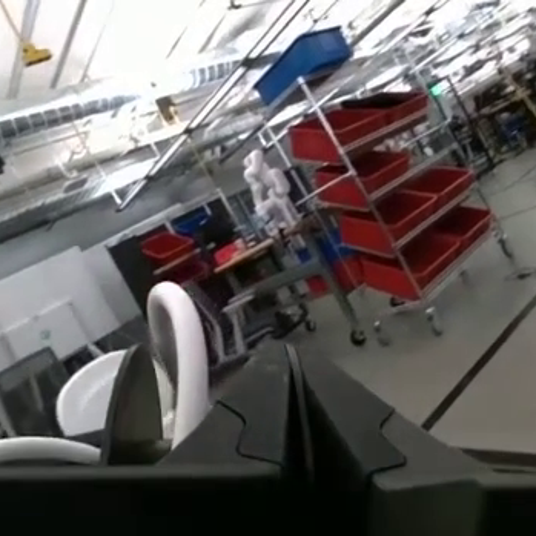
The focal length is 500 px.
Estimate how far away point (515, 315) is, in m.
2.625
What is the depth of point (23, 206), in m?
4.794
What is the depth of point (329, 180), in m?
3.098
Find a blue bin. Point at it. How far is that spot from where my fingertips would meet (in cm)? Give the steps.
Where the fingertips would meet: at (291, 364), depth ~ 10.9 cm
Blue bin: at (318, 52), depth ~ 289.7 cm
Forward = object depth - fingertip depth = 289.7 - 10.9 = 278.8 cm
Right of the fingertips ~ 43.1 cm
Down from the fingertips ~ -134.6 cm
Total distance = sqrt(forward**2 + right**2 + down**2) = sqrt(278.8**2 + 43.1**2 + (-134.6)**2) = 312.6 cm
